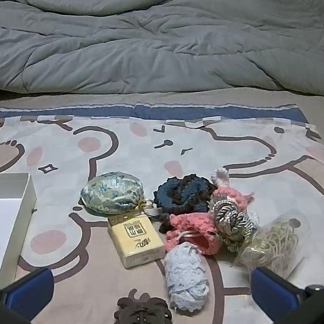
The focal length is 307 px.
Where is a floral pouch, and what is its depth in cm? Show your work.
Location: (112, 193)
Opposite edges: (80, 198), (143, 188)
Apparent size = √((143 − 80)² + (198 − 188)²) = 64 px
Physical size ≈ 9.4 cm
Distance = focal length × physical size ÷ apparent size = 307 × 9.4 ÷ 64 = 45.1 cm
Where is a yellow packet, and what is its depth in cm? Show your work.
Location: (136, 242)
Opposite edges: (115, 247), (156, 230)
Apparent size = √((156 − 115)² + (247 − 230)²) = 44 px
Physical size ≈ 5.6 cm
Distance = focal length × physical size ÷ apparent size = 307 × 5.6 ÷ 44 = 39.1 cm
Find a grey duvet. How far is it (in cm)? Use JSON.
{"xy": [148, 40], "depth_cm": 77.0}
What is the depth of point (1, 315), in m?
0.068
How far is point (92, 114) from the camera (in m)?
0.631
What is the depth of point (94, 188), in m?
0.439
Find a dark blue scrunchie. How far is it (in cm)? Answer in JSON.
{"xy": [183, 192], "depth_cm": 40.4}
